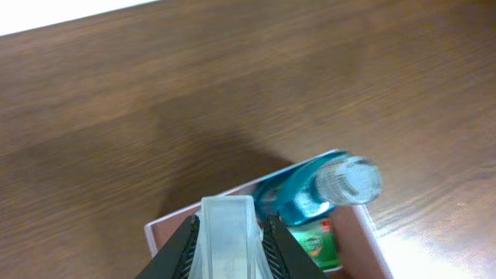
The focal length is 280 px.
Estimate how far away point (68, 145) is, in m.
0.322
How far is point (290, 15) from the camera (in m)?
0.435
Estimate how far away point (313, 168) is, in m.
0.224
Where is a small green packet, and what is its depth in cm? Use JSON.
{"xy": [313, 233], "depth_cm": 31.2}
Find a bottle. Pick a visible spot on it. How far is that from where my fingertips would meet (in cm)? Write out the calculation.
Where the fingertips would meet: pixel (232, 229), depth: about 9.5 cm
Bottle: pixel (336, 181), depth: about 18.3 cm
Ahead = object depth - fingertip depth = 18.3 - 9.5 = 8.8 cm
Right of the fingertips: about 6.7 cm
Down from the fingertips: about 0.0 cm
Total distance = sqrt(ahead^2 + right^2 + down^2) = sqrt(8.8^2 + 6.7^2 + 0.0^2) = 11.1 cm
